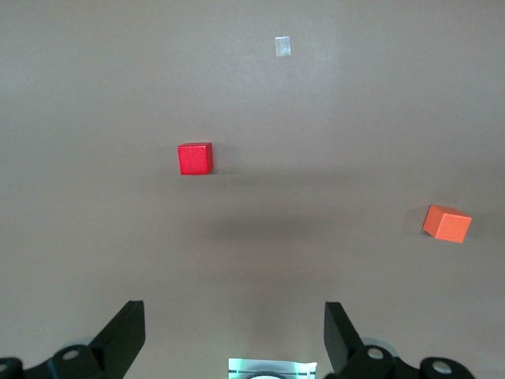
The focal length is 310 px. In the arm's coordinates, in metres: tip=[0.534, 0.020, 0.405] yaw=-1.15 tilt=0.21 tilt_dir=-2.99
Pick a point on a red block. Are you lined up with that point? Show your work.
Red block: at (195, 155)
Going straight down, the gripper lands at: (261, 162)
Error right in the picture ≈ -0.109 m
Error up in the picture ≈ 0.021 m
Picture right, in the arm's axes = (cos(yaw), sin(yaw)) = (cos(-1.15), sin(-1.15)) = (0.408, -0.913)
Picture up, in the arm's axes = (-sin(yaw), cos(yaw)) = (0.913, 0.408)
Move = error right × picture right + error up × picture up = -0.109 × (0.408, -0.913) + 0.021 × (0.913, 0.408) = (-0.025, 0.108) m
New position = tip + move = (0.534, 0.020) + (-0.025, 0.108) = (0.509, 0.128) m
Distance to move = √((-0.025)² + 0.108²) = 0.111 m
Lined up (within 0.02 m)? 0.111 ≥ 0.02, so no
